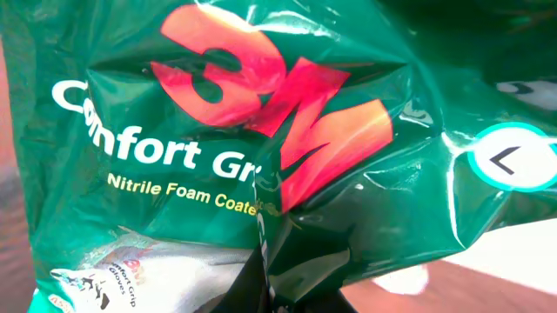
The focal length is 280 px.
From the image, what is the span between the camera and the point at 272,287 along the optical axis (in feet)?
0.225

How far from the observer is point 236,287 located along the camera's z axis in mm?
64

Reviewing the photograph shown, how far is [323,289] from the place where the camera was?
2.49 inches
